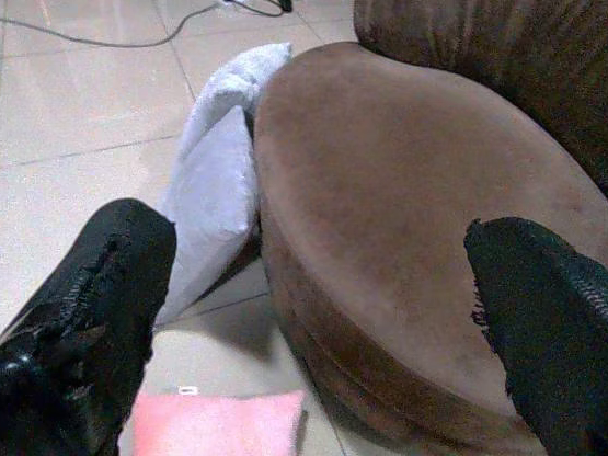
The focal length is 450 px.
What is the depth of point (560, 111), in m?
0.761
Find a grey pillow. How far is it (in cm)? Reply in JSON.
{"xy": [211, 177], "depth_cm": 70.6}
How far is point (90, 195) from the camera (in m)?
1.104
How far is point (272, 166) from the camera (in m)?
0.671
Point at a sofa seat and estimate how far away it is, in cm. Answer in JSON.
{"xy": [409, 215], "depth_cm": 58.0}
